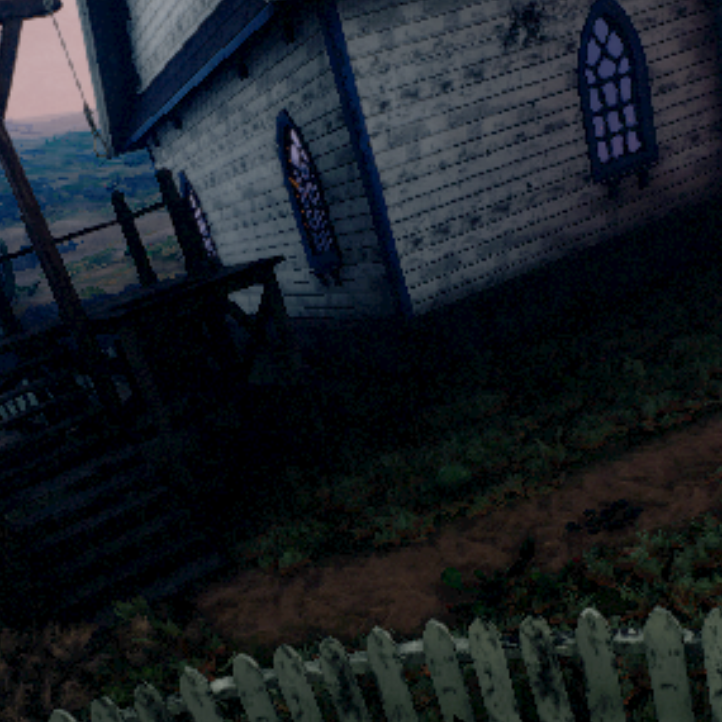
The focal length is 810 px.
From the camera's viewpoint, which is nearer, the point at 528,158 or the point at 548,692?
the point at 548,692

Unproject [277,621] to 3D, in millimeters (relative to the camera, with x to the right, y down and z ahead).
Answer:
(-655, 2055, 6078)

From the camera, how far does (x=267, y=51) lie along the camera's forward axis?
1249 cm

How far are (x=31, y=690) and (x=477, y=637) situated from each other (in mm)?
3419

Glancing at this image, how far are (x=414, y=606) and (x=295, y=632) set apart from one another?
36.6 inches

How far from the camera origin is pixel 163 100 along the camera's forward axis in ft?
53.2

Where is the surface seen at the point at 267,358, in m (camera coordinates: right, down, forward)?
(-1.98, 0.06, 17.34)

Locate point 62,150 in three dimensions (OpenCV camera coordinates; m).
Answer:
(-19.65, -13.14, 56.31)

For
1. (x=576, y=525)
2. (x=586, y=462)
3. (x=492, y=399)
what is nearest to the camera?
(x=576, y=525)

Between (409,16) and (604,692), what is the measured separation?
9.53 metres

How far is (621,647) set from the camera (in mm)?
3385

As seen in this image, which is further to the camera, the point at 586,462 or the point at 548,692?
the point at 586,462

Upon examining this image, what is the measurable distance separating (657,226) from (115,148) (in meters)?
12.2

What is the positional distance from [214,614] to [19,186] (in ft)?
14.7

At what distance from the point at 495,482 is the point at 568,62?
7.01m

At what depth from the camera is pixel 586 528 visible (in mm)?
6327

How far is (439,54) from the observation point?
11402 mm

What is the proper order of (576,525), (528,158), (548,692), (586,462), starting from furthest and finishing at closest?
1. (528,158)
2. (586,462)
3. (576,525)
4. (548,692)

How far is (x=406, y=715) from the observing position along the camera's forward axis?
377cm

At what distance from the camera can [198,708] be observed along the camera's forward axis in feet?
12.5

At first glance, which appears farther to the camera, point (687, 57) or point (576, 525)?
point (687, 57)

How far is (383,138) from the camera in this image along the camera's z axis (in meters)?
11.1

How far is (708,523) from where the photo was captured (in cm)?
573
